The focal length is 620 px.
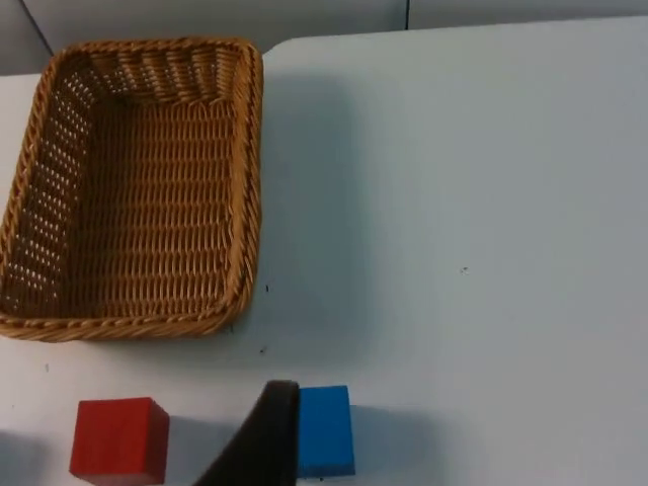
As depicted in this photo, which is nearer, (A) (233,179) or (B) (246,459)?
(B) (246,459)

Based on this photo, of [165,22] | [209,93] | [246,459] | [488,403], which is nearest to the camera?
[246,459]

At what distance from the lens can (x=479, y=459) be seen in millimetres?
439

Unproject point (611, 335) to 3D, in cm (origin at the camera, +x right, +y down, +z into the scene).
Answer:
(22.1, 5.8, 47.8)

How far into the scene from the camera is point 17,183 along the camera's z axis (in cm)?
49.3

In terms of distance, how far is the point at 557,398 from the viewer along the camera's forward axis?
45.6cm

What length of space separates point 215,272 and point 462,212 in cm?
21.9

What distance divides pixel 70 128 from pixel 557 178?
0.439m

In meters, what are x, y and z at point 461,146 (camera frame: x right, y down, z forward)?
(0.128, -0.106, 0.574)

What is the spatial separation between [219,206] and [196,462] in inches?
8.55

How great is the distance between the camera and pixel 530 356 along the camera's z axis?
1.550ft

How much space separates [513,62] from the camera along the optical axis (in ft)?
2.040

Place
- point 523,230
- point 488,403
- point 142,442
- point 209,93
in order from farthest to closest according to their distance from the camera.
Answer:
1. point 209,93
2. point 523,230
3. point 488,403
4. point 142,442

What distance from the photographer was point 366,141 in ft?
1.914

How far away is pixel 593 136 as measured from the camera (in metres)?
0.572

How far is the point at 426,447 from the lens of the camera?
1.458 feet

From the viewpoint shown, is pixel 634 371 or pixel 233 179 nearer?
pixel 634 371

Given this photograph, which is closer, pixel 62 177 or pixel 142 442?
pixel 142 442

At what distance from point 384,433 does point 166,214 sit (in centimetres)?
26.5

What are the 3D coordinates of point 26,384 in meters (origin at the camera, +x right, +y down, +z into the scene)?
(-0.230, 0.096, 0.484)

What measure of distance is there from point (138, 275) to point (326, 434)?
21.7cm

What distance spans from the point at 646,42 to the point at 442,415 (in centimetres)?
44.5

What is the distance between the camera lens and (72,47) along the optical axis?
570 mm
